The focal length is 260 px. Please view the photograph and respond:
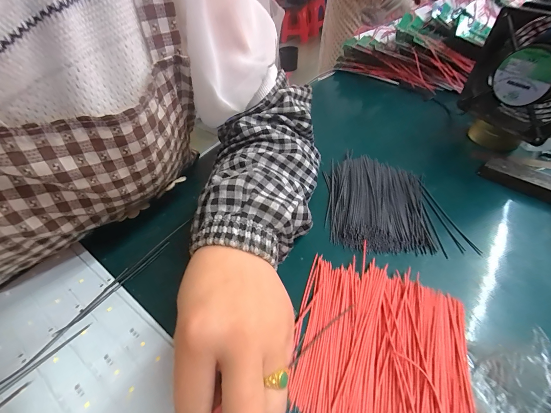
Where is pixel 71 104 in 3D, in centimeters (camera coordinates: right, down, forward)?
(-12.7, -6.3, 15.9)

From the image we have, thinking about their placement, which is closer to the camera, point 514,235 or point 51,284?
point 51,284

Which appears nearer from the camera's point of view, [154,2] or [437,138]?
[154,2]

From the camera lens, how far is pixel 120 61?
0.17 m

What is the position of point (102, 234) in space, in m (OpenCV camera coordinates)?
(-0.192, 0.031, 0.285)

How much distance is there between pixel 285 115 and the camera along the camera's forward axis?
279 millimetres

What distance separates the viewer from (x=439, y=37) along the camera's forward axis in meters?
0.46

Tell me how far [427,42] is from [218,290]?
0.54 m

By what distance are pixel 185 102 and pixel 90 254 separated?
0.599ft

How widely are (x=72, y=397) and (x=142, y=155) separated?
0.593 ft

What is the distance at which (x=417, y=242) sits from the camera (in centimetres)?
25.4

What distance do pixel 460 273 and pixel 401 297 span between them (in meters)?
0.06

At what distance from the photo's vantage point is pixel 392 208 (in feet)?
0.93

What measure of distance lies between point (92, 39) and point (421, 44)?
51.1 cm

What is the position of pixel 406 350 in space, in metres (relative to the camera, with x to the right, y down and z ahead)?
(0.092, 0.101, 0.180)

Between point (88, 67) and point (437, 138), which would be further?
point (437, 138)

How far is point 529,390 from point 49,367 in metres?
0.34

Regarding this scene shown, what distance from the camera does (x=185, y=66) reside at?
20.5 cm

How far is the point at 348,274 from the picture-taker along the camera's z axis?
0.23 metres

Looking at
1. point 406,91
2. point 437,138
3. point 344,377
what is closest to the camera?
point 344,377

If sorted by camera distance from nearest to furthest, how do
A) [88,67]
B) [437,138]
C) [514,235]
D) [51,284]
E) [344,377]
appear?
1. [88,67]
2. [344,377]
3. [51,284]
4. [514,235]
5. [437,138]

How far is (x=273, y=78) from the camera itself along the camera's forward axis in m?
0.28

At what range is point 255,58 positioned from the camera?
0.809ft
